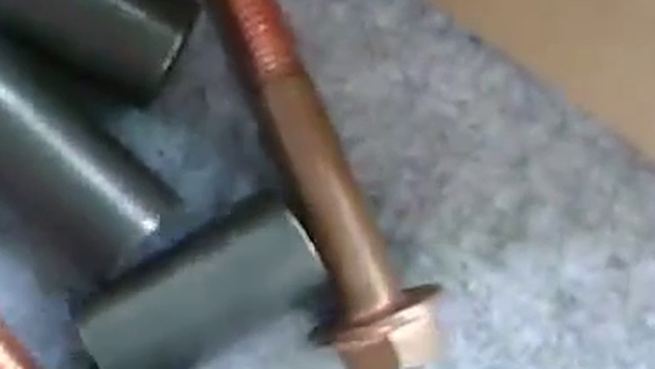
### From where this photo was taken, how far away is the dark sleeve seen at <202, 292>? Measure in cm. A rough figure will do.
11

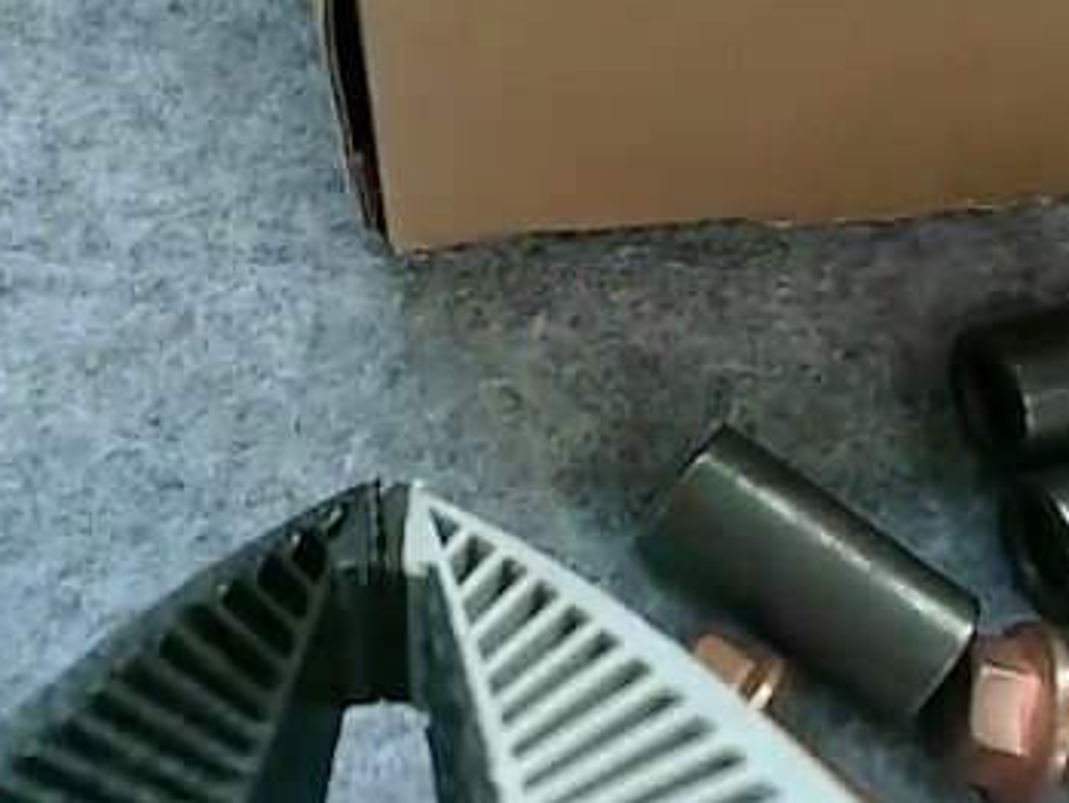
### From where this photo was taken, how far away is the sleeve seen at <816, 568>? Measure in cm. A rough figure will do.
15

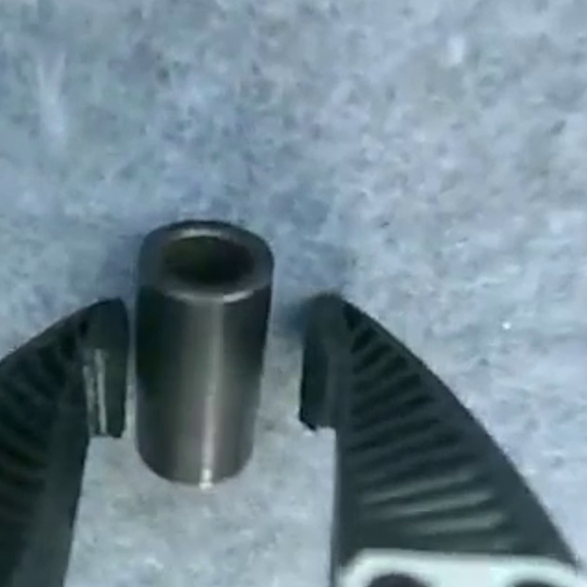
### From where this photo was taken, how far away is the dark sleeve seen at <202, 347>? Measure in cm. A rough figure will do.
11

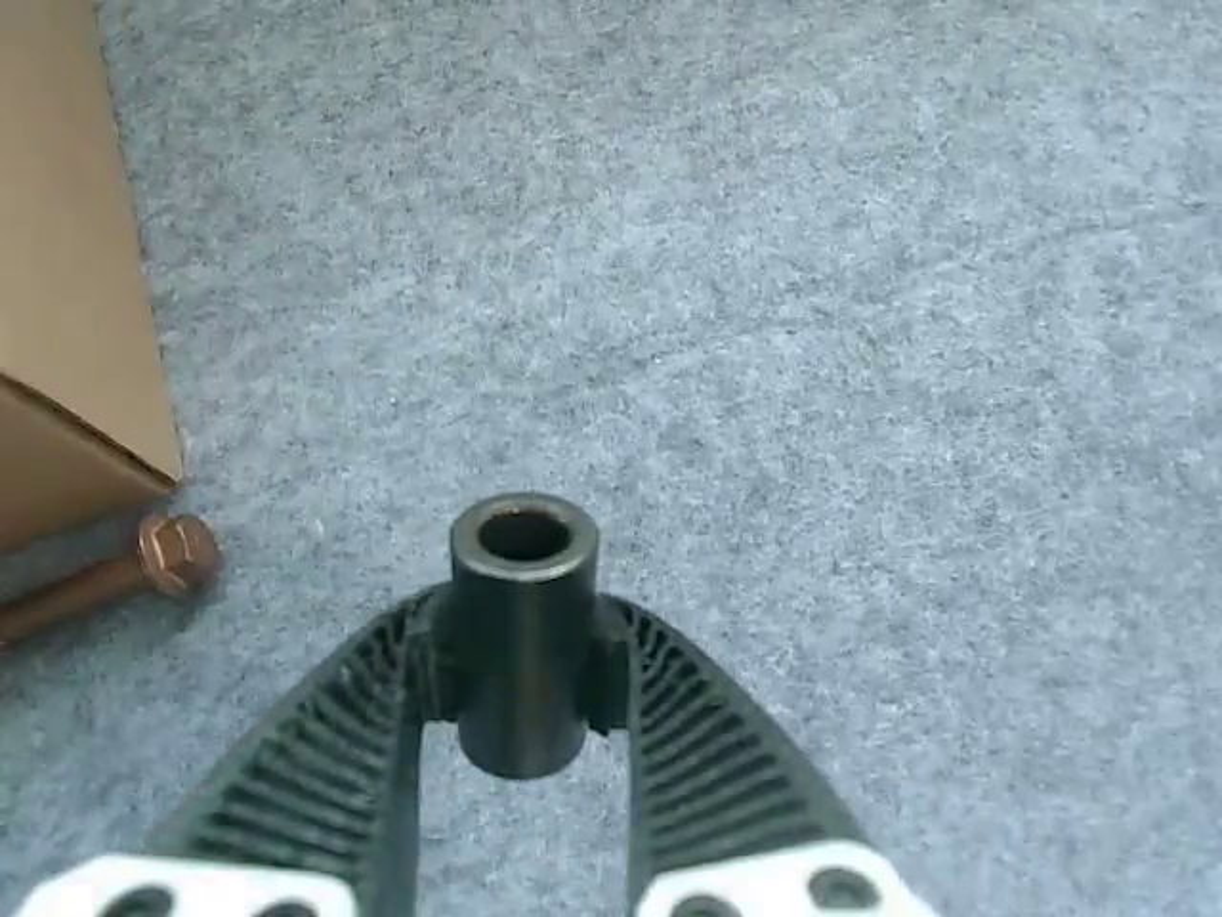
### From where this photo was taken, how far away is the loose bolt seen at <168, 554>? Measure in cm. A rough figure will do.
19

